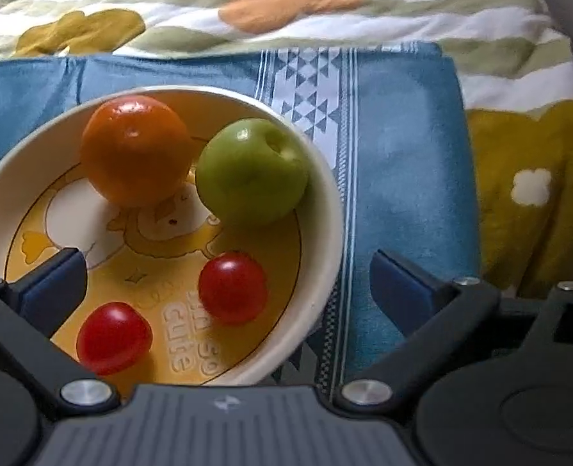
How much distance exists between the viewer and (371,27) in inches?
26.97

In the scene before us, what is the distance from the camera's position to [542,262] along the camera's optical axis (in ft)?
1.586

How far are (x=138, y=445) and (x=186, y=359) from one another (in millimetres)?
170

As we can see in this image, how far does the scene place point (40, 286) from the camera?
102 millimetres

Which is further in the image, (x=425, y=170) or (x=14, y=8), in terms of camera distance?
(x=14, y=8)

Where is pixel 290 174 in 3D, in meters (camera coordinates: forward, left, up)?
(0.225, -0.002, 0.028)

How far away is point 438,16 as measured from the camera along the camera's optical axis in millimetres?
675

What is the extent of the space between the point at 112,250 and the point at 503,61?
0.588 m

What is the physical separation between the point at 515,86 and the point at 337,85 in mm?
385

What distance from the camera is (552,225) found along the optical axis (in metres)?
0.481

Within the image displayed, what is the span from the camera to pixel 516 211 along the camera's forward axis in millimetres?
480

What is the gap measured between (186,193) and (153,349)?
0.310 ft

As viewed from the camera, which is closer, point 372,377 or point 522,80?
point 372,377

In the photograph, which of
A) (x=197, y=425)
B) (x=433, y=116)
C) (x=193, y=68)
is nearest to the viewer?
(x=197, y=425)

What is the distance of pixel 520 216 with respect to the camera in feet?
1.567

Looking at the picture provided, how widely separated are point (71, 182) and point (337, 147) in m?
0.168

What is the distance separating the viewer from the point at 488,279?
476 mm

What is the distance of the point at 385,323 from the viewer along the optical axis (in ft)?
0.735

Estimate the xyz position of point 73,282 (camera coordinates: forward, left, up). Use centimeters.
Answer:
(11.8, 5.5, -1.5)

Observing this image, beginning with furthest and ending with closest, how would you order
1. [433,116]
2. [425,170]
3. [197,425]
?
[433,116] > [425,170] > [197,425]

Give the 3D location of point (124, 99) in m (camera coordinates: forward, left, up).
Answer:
(0.246, 0.089, 0.072)

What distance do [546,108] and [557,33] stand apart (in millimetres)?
200

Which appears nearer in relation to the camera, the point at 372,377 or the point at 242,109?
the point at 372,377
